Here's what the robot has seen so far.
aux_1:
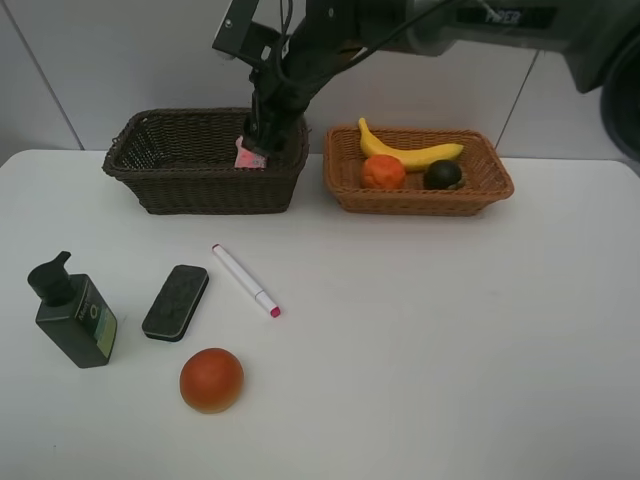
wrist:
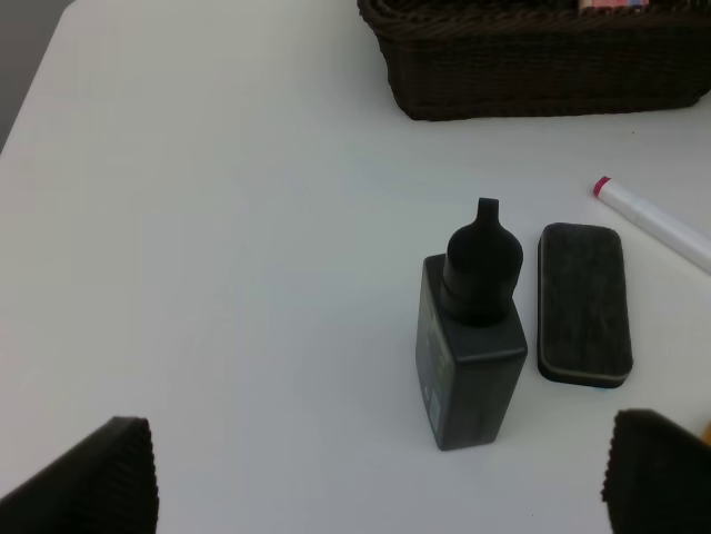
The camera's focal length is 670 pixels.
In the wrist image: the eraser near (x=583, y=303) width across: 52 millimetres
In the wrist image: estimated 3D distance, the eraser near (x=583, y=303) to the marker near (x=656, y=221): 95 millimetres
